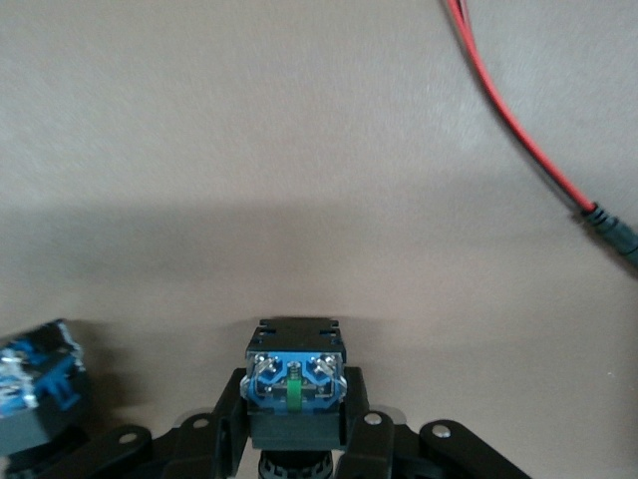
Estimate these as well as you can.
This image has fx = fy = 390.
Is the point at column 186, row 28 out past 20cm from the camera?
No
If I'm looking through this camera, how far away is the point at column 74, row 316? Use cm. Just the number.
15.9
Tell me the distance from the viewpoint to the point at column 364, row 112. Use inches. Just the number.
5.8
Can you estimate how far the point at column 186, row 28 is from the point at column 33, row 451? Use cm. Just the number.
16.8
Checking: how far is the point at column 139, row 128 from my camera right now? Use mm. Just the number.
145
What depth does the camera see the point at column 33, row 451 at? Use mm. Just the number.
145
